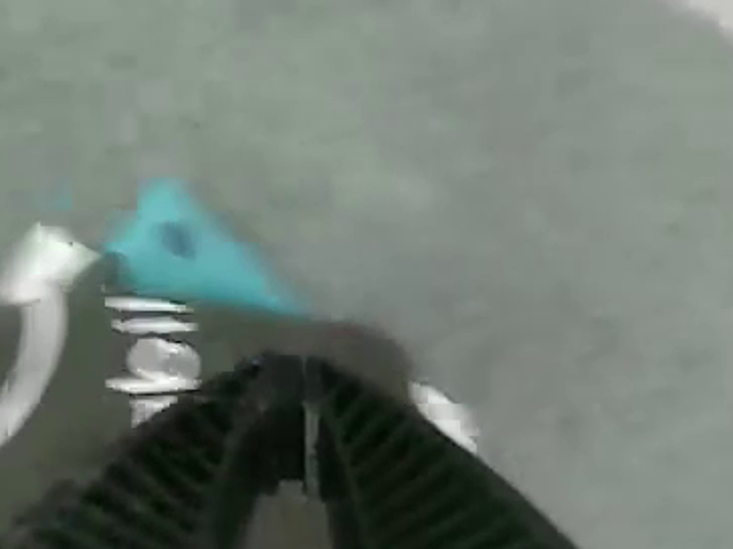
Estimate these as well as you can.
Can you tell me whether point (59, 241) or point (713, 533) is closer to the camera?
point (59, 241)
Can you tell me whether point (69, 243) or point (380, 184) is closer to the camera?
point (69, 243)
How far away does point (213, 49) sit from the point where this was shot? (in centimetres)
approximately 33.0 cm
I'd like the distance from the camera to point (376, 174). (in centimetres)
approximately 35.4 cm
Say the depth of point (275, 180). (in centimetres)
approximately 33.4 cm
